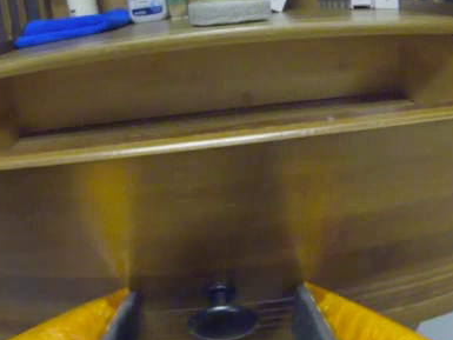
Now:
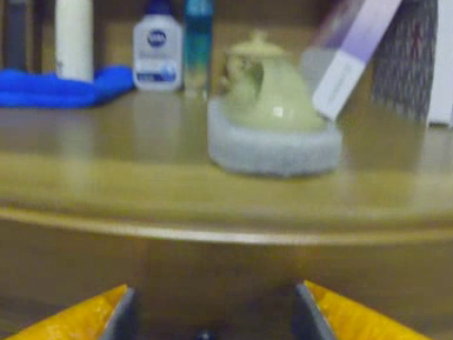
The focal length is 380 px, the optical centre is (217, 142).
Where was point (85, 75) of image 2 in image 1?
[94, 13]
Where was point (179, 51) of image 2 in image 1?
out of view
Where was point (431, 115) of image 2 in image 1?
[354, 1]
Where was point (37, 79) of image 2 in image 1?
[59, 21]
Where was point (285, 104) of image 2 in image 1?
out of view
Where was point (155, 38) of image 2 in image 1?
out of view
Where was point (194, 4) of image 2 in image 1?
out of view
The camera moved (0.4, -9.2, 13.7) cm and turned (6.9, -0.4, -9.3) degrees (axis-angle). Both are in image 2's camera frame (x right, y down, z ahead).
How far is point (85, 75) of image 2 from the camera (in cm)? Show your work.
Match in image 1: (94, 13)
Lens distortion: too large to triangulate
Depth by eye ≈ 41.5 cm
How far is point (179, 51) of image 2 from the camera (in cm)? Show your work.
Match in image 1: out of view, so can't triangulate
Depth by eye ≈ 44.4 cm
